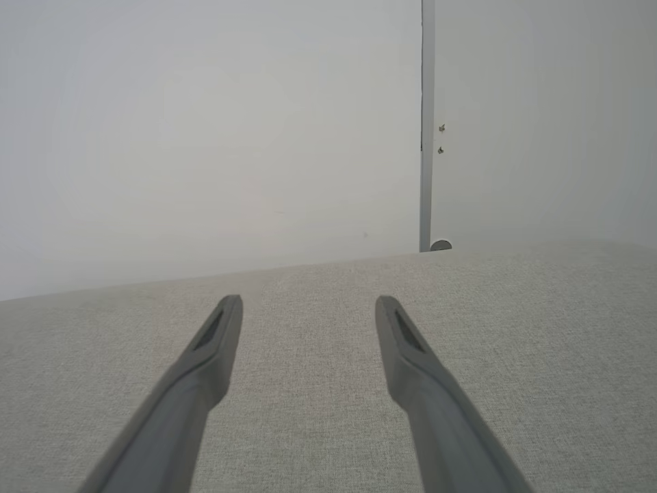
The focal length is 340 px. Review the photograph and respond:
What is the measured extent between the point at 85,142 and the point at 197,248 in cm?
25.6

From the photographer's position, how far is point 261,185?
1.882ft

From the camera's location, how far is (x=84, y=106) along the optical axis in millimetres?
513

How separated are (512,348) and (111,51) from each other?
0.65 m

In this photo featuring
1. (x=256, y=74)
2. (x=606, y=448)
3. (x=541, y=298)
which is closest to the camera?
(x=606, y=448)

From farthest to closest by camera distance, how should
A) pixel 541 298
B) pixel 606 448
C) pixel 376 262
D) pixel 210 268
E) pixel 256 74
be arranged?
pixel 210 268 > pixel 256 74 > pixel 376 262 > pixel 541 298 > pixel 606 448

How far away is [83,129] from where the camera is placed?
0.53 m

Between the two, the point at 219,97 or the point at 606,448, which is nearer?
the point at 606,448

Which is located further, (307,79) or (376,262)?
(307,79)

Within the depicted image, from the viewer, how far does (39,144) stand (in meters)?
0.53

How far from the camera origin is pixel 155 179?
0.56m

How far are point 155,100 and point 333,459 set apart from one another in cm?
55.4

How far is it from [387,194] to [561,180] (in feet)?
1.05

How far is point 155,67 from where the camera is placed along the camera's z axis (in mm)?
500

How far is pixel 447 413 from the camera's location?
7.2cm

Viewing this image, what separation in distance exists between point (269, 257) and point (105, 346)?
329 mm

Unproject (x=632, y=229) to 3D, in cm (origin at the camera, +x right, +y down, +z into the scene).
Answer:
(57.7, -3.2, 66.7)

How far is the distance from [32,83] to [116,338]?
0.47 metres

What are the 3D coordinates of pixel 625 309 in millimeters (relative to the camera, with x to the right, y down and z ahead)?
(260, 55, 308)

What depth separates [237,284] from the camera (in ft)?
1.34

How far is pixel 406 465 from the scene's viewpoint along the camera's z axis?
19.8cm

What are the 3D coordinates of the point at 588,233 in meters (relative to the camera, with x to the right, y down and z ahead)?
(0.494, -0.024, 0.667)

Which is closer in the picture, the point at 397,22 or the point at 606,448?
the point at 606,448
